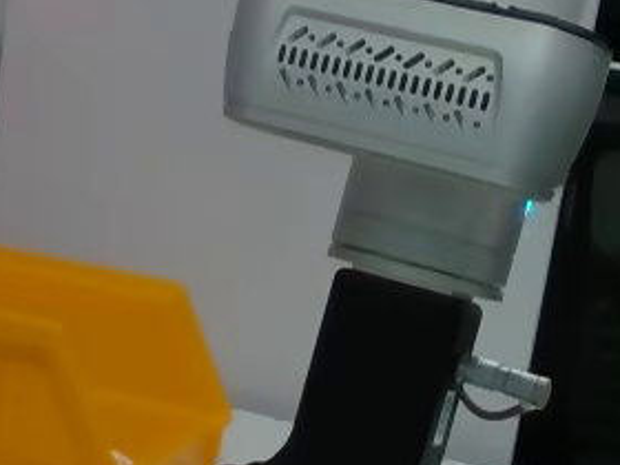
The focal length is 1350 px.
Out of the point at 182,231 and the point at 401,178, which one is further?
the point at 182,231

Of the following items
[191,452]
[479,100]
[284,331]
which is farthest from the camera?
[284,331]

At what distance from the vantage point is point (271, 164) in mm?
911

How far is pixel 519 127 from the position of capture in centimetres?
36.6

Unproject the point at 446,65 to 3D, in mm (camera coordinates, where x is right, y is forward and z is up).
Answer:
(37, 371, 46)

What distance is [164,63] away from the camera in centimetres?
92.2

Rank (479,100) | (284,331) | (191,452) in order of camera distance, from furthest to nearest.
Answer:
(284,331) → (191,452) → (479,100)

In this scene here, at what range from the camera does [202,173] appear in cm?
92.3

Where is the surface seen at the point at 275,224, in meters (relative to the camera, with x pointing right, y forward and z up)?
(-0.023, 0.914, 0.005)

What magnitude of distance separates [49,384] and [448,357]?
20.0 cm

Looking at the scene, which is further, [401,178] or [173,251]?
[173,251]

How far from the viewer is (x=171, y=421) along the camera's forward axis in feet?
2.137

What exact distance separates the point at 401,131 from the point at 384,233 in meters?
0.035

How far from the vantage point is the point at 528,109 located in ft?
1.200

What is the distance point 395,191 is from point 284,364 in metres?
0.539

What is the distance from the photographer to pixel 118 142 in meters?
0.934

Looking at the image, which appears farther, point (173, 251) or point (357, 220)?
point (173, 251)

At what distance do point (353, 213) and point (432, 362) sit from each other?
0.166 feet

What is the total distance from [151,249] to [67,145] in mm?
92

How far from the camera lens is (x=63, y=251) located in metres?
0.950

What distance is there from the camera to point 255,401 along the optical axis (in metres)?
0.928

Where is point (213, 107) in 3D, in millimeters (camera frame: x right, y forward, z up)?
(-65, 917, 84)

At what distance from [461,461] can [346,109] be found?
22.09 inches
